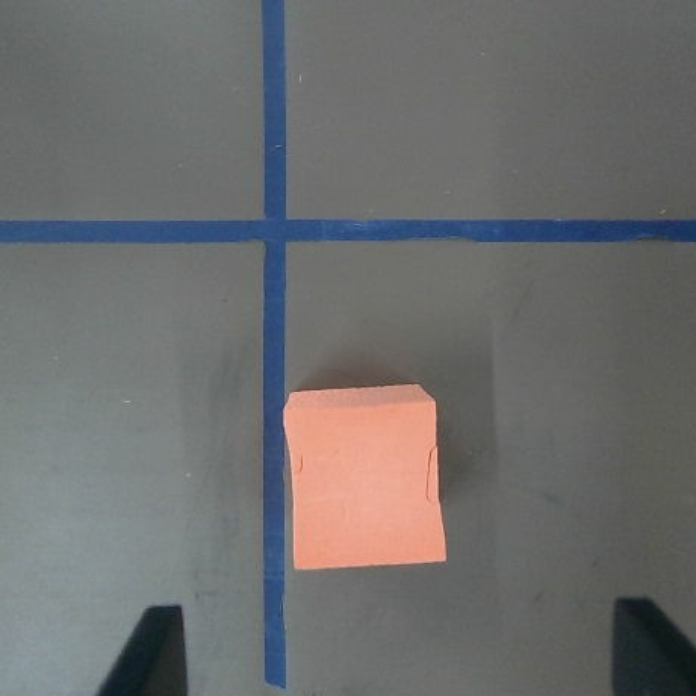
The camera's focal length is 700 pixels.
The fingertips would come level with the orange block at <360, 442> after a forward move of 10.9 cm.
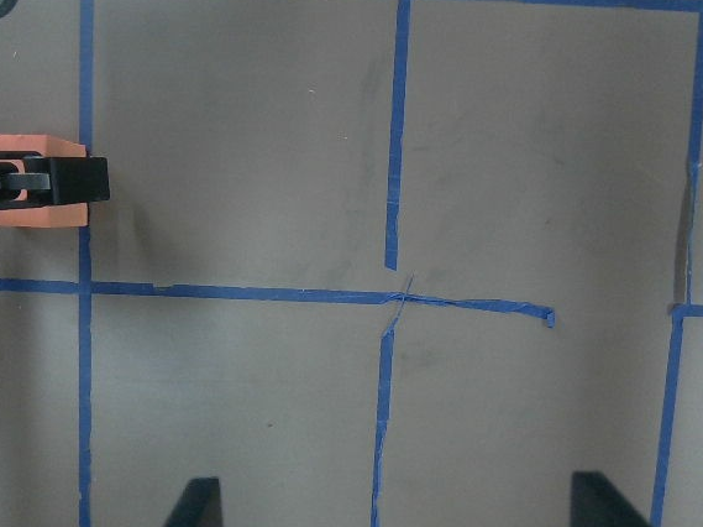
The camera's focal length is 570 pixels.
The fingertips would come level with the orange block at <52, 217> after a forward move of 24.4 cm.
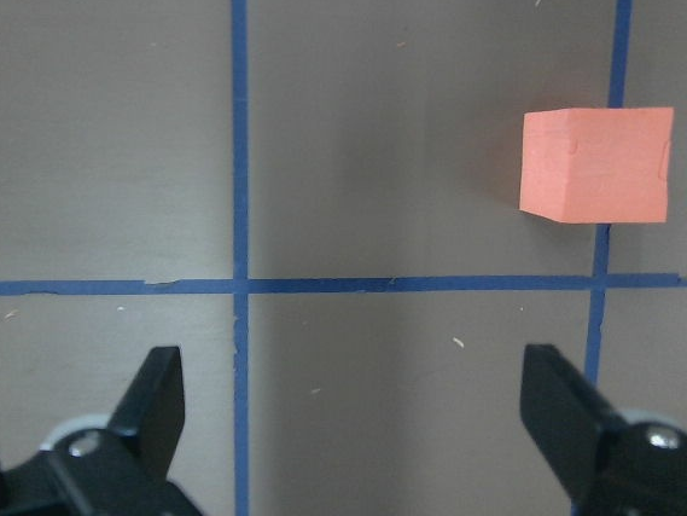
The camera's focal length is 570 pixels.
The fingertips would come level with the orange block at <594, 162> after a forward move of 16.5 cm.
